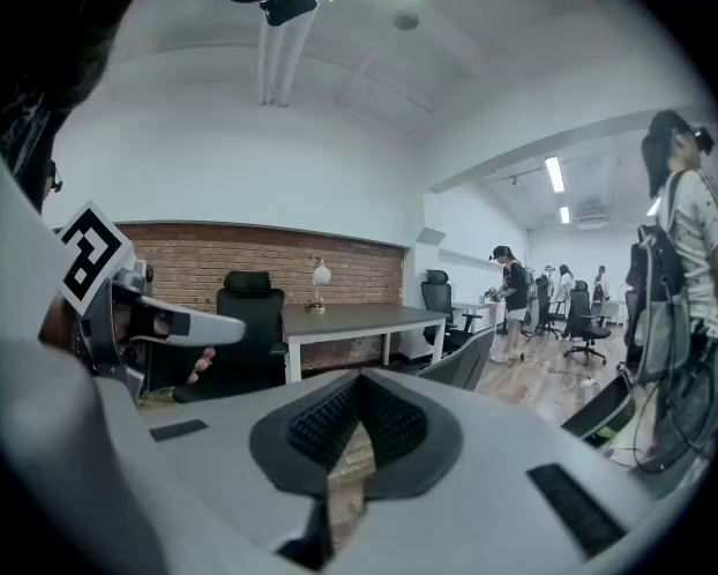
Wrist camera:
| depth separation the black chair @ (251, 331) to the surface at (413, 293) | 81 centimeters |
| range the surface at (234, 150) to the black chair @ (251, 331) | 150 centimeters |
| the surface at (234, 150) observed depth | 105 centimeters |
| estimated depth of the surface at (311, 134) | 132 centimeters |
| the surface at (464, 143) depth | 126 centimeters |
